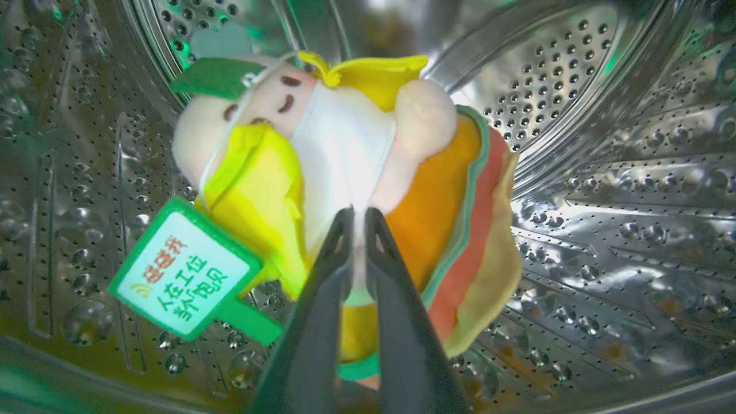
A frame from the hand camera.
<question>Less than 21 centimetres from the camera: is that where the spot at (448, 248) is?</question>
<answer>yes</answer>
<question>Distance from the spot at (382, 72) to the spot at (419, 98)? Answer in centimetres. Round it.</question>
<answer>It's about 2 centimetres.</answer>
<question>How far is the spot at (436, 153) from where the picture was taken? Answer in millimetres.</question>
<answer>113 millimetres, roughly.</answer>
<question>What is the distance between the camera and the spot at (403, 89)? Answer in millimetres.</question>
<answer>I'd say 110 millimetres.</answer>
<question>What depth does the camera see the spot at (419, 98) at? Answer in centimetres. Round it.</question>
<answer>The camera is 11 centimetres from the spot at (419, 98).</answer>
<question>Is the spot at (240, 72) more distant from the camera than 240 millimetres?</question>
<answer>no</answer>
